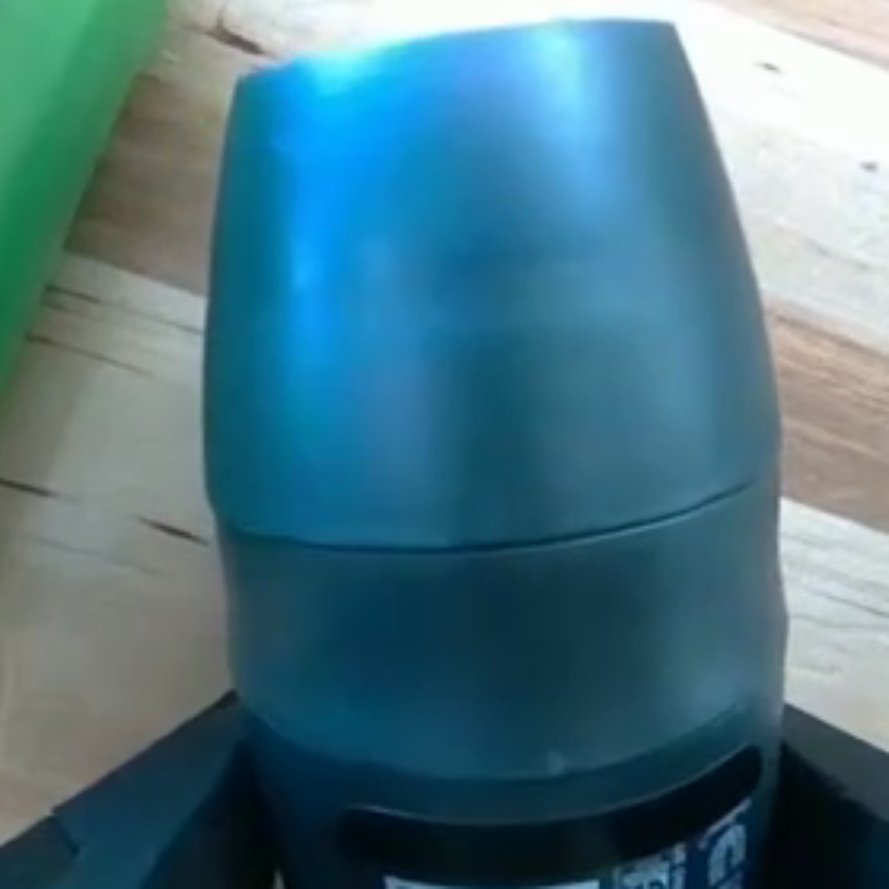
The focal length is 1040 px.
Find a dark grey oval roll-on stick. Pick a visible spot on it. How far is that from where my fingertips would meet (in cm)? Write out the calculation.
Where the fingertips would meet: at (496, 739), depth ≈ 11.0 cm
Dark grey oval roll-on stick: at (492, 390), depth ≈ 6.7 cm
Ahead = object depth − fingertip depth = 6.7 − 11.0 = -4.3 cm
Right of the fingertips ≈ -0.4 cm
Down from the fingertips ≈ -3.0 cm
Straight-line distance = √(ahead² + right² + down²) = √((-4.3)² + (-0.4)² + (-3.0)²) = 5.3 cm
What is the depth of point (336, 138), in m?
0.068
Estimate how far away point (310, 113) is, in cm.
6.9
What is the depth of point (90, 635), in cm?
11.1
